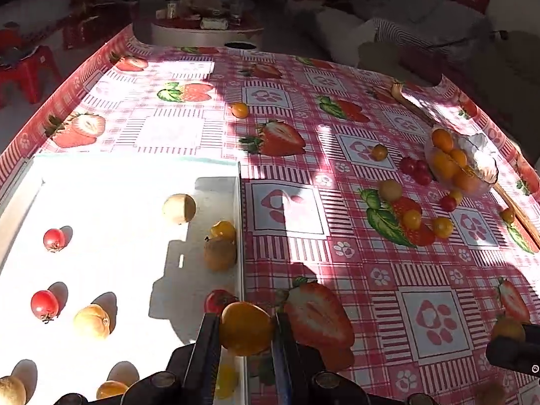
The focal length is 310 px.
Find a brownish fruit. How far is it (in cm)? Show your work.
Position in the image: (219, 251)
Opposite edges: (220, 236), (220, 271)
Apparent span = 271 - 236 = 35 px
True span ~ 2.5 cm
Depth = focal length * true span / apparent span = 310 * 2.5 / 35 = 22.1 cm
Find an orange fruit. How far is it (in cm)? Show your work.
Position in the image: (244, 328)
Opposite edges: (246, 302), (246, 356)
Apparent span = 356 - 302 = 54 px
True span ~ 2.1 cm
Depth = focal length * true span / apparent span = 310 * 2.1 / 54 = 12.1 cm
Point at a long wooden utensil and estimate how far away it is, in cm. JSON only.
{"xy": [396, 90], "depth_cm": 53.4}
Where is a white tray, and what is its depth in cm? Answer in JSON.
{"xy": [123, 249], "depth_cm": 23.0}
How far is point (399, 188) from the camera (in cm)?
30.1
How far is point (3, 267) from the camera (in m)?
0.200
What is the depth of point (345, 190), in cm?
31.7
